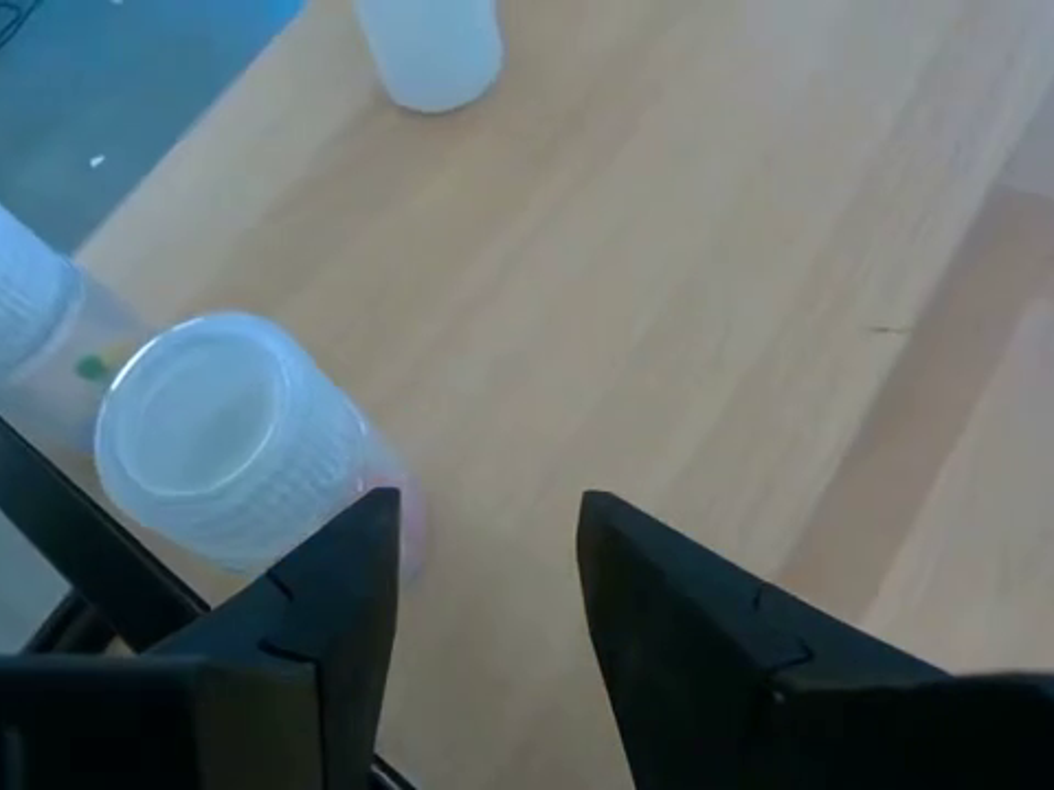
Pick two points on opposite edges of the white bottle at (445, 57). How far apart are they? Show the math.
Physical span ≈ 3.4 cm
Opposite edges: (374, 57), (501, 57)
Span in the image = 501 - 374 = 127 px
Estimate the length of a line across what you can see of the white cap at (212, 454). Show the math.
Physical span ≈ 3.2 cm
Opposite edges: (138, 521), (313, 364)
Span in the image = √((313 - 138)² + (521 - 364)²) = 235 px
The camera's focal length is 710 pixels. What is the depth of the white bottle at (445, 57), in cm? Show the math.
Depth = focal length × physical span / span in the image = 710 × 3.4 / 127 = 19.0 cm
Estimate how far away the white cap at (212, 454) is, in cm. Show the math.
Depth = focal length × physical span / span in the image = 710 × 3.2 / 235 = 9.7 cm
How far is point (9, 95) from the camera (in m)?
2.00
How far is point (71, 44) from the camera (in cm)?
203.3
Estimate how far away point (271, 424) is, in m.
0.10
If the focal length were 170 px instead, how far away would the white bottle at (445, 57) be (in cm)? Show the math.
Depth = focal length × physical span / span in the image = 170 × 3.4 / 127 = 4.6 cm
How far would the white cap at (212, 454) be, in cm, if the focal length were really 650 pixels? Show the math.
Depth = focal length × physical span / span in the image = 650 × 3.2 / 235 = 8.9 cm
